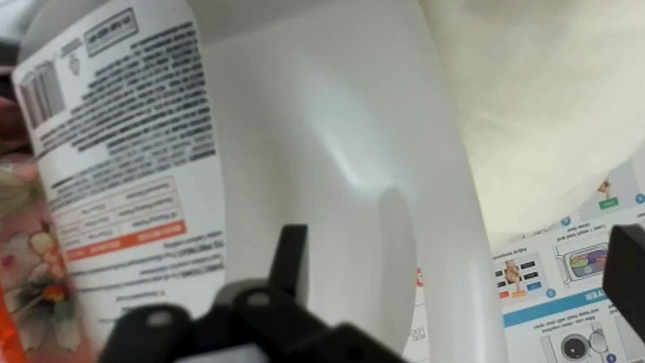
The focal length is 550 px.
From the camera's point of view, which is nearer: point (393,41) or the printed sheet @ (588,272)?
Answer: point (393,41)
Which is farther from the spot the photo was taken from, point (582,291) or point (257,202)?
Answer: point (582,291)
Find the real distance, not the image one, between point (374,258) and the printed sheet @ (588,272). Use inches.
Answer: 33.9
